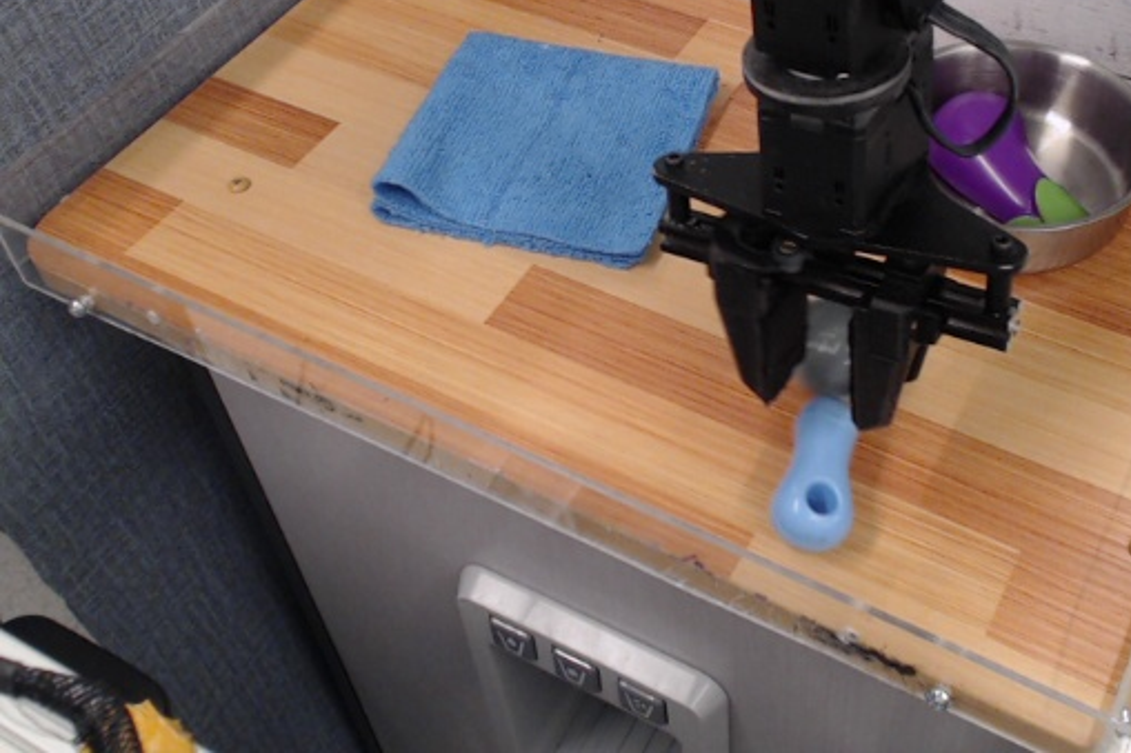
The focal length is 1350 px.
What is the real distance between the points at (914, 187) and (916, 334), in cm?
3.8
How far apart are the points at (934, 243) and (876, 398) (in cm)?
5.2
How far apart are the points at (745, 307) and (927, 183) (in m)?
0.059
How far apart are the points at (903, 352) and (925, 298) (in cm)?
1.5
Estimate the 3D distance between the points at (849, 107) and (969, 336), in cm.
7.4
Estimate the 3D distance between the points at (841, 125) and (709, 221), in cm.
7.1
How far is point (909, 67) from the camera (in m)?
0.334
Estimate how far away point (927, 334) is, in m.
0.354
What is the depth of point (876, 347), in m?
0.348
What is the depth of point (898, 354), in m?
0.346
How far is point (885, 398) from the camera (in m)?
0.359
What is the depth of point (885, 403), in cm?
36.0
